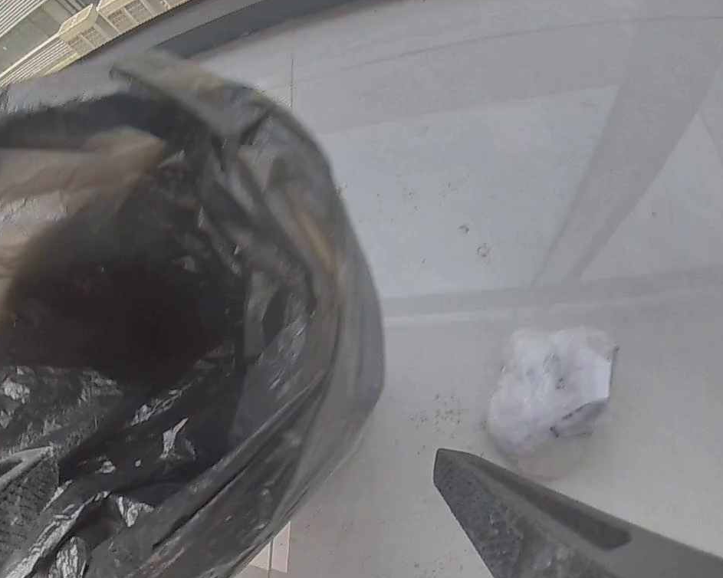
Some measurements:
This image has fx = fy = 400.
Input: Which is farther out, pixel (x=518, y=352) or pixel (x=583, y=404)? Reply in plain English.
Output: In this photo, of pixel (x=518, y=352) and pixel (x=583, y=404), the more distant one is pixel (x=518, y=352).
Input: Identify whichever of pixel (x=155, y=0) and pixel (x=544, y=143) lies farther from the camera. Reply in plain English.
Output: Measured from the camera, the farther of pixel (x=155, y=0) and pixel (x=544, y=143) is pixel (x=155, y=0).
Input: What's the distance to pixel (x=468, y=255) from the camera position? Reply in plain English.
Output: Measured from the camera, pixel (x=468, y=255) is 382 mm away.
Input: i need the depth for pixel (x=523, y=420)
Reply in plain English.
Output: Pixel (x=523, y=420) appears at a camera distance of 287 mm.
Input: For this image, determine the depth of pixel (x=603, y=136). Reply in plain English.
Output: Pixel (x=603, y=136) lies at roughly 377 mm from the camera.
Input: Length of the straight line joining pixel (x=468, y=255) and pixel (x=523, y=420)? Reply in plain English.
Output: The segment joining pixel (x=468, y=255) and pixel (x=523, y=420) has a length of 157 mm.
